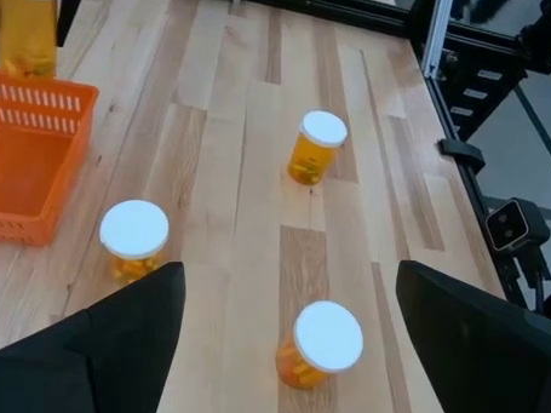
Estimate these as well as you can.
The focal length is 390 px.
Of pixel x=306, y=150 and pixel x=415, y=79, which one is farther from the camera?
pixel x=415, y=79
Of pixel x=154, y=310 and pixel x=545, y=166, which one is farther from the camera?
pixel x=545, y=166
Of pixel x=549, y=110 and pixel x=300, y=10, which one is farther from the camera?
pixel x=549, y=110
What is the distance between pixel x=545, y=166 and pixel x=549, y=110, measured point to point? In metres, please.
0.60 m
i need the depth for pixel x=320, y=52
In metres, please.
0.60 m
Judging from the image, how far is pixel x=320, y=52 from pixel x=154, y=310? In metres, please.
0.58 m
